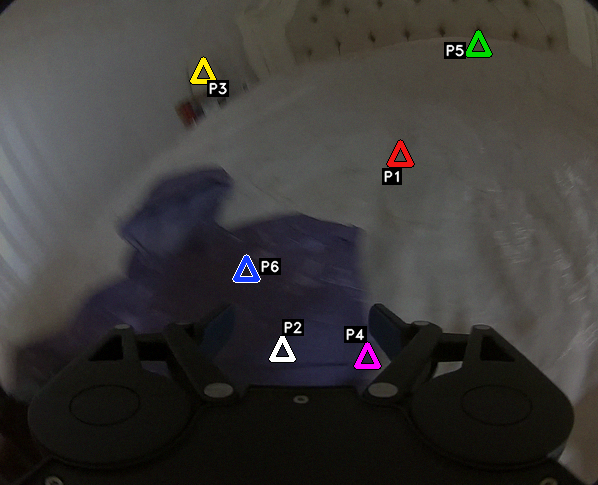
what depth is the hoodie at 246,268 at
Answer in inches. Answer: The camera sees the hoodie at 246,268 at a depth of 11.1 inches.
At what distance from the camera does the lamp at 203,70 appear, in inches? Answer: From the viewpoint of this photo, the lamp at 203,70 is 52.1 inches away.
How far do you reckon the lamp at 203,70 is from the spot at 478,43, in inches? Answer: The vector from the lamp at 203,70 to the spot at 478,43 has a length of 56.9 inches.
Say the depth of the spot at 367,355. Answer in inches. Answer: In camera coordinates, the spot at 367,355 has a depth of 7.5 inches.
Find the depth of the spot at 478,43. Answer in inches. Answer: The distance from the camera to the spot at 478,43 is 22.7 inches.
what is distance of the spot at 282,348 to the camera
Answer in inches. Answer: The z-distance from the camera to the spot at 282,348 is 8.1 inches.
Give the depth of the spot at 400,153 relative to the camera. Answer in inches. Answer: Relative to the camera, the spot at 400,153 sits at a depth of 14.3 inches.
